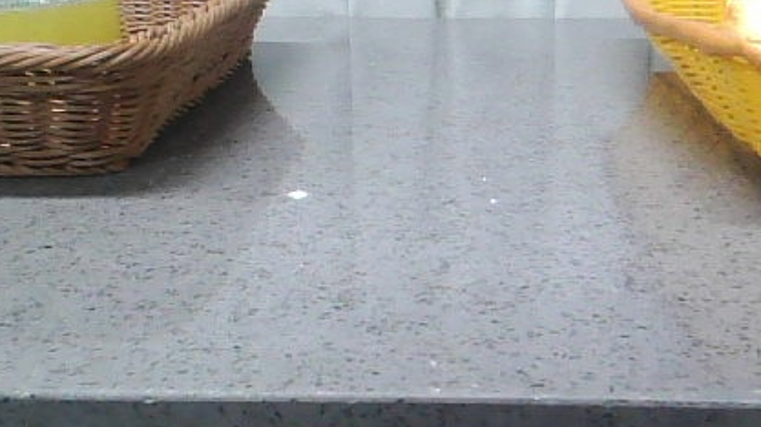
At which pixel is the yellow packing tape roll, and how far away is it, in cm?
(0, 13), 52.5 cm
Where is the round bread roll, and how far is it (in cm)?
(749, 10), 58.6 cm
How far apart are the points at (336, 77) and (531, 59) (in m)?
0.188
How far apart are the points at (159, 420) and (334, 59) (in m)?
0.647
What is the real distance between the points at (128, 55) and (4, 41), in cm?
12.9
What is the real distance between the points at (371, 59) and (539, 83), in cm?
16.3
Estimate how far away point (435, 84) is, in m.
0.868
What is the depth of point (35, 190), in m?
0.413
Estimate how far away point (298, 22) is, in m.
0.842
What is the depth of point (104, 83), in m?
0.370
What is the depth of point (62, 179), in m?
0.412
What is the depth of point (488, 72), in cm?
85.5
